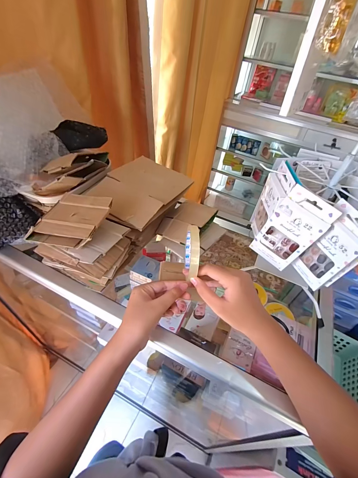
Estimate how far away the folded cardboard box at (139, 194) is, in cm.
50.5
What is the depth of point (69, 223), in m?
0.384
